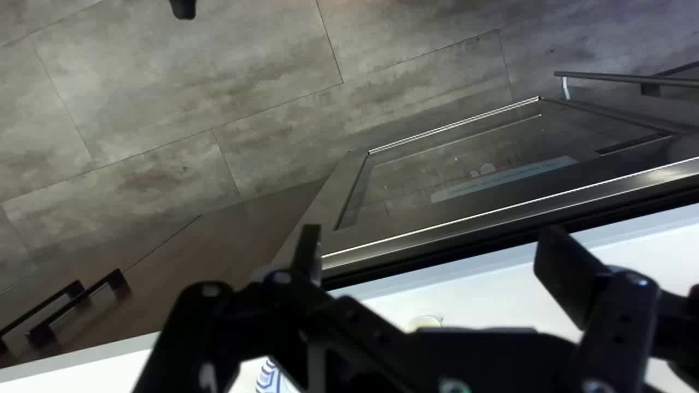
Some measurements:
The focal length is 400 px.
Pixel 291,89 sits 1224 millimeters from the camera.
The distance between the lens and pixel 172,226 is 1338 millimeters.
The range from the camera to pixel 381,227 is 533 millimeters.
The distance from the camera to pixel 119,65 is 1259 millimeters.
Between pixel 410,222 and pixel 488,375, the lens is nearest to pixel 488,375.
